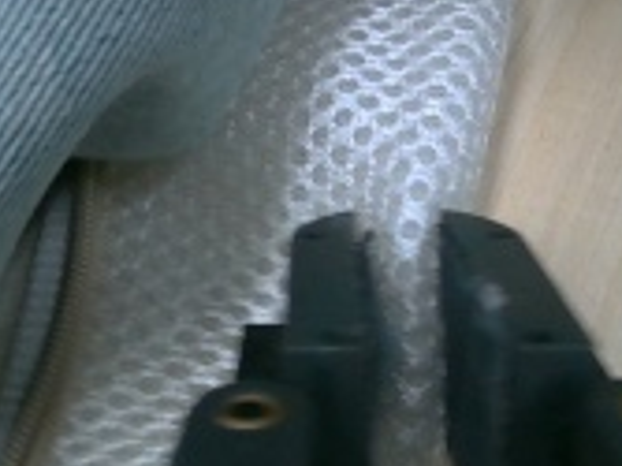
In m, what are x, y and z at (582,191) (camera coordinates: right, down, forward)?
(0.040, -0.006, 0.118)

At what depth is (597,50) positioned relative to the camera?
12.7 centimetres

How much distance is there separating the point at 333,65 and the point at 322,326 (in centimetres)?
4.6

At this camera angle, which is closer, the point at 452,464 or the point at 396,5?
the point at 452,464

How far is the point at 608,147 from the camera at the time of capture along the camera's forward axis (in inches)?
4.75

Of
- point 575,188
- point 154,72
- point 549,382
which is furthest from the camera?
point 575,188

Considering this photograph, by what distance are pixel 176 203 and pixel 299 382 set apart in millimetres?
39

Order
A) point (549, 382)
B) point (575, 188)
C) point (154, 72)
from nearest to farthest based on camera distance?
point (549, 382), point (154, 72), point (575, 188)

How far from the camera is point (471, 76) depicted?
0.346 ft

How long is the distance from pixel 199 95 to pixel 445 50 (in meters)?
0.033

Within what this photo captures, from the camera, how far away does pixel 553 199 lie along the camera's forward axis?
0.384ft

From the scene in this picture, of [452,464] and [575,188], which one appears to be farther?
[575,188]

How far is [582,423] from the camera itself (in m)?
0.065

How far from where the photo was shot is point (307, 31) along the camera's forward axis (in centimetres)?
11.2

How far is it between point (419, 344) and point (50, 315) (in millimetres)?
44

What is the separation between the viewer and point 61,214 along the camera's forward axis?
10.2 cm

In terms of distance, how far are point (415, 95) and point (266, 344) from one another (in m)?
0.039

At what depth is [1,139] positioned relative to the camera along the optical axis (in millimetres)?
83

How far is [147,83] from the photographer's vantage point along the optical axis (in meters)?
0.092

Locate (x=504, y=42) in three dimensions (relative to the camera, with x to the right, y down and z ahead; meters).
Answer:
(0.027, -0.026, 0.111)

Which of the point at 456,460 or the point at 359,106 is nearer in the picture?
the point at 456,460

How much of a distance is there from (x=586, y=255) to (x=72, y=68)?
0.074 m

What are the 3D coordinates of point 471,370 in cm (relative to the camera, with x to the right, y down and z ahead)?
(1.6, 1.3, 7.9)
